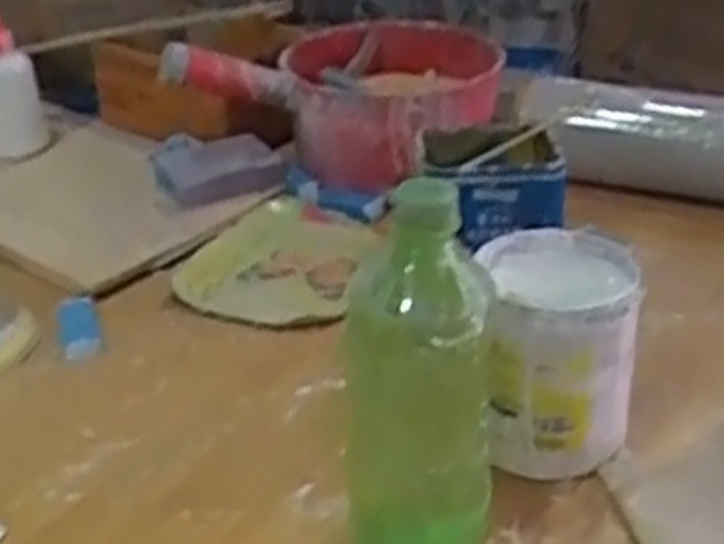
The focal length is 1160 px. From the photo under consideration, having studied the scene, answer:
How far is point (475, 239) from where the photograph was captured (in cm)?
83.3

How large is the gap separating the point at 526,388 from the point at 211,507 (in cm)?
19.5

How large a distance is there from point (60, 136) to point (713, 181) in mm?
602

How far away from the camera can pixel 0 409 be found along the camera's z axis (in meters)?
0.758

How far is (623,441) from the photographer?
27.26 inches

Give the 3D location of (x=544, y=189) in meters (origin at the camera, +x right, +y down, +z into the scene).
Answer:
(0.128, -0.058, 0.816)

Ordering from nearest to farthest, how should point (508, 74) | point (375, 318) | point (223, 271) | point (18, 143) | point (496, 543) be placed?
1. point (375, 318)
2. point (496, 543)
3. point (223, 271)
4. point (18, 143)
5. point (508, 74)

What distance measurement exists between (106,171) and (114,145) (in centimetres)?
6.3

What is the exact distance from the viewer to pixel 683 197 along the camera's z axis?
101.0cm

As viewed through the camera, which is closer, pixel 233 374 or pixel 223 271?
pixel 233 374

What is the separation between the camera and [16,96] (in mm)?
1039

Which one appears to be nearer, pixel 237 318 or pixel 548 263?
pixel 548 263

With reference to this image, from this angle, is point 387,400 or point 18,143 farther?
point 18,143

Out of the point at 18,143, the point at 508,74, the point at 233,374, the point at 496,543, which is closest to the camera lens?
the point at 496,543

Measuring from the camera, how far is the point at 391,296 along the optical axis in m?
0.566

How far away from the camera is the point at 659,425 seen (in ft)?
2.367

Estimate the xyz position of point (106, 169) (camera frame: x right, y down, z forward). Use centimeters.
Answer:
(-22.0, -8.8, 99.7)

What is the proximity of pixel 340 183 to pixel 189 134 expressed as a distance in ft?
0.504

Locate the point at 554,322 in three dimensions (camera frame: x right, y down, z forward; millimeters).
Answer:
(106, 28, 640)

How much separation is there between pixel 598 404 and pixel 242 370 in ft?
0.833

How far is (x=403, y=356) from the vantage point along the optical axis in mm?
555

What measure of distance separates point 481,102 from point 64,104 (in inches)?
17.47

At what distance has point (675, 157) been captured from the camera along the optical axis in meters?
0.984
